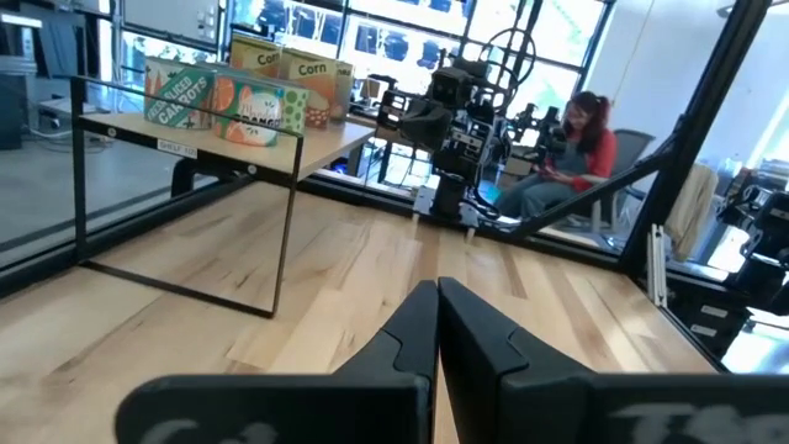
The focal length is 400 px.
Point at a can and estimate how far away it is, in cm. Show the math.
Position in the image: (248, 98)
Endpoints: (213, 105), (281, 115)
Apparent span = √((281 - 213)² + (115 - 105)²) = 69 px
True span ≈ 6.6 cm
Distance = focal length · true span / apparent span = 400 · 6.6 / 69 = 38.3 cm
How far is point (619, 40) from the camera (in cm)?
341.8
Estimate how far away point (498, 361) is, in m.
0.063
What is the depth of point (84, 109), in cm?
36.6
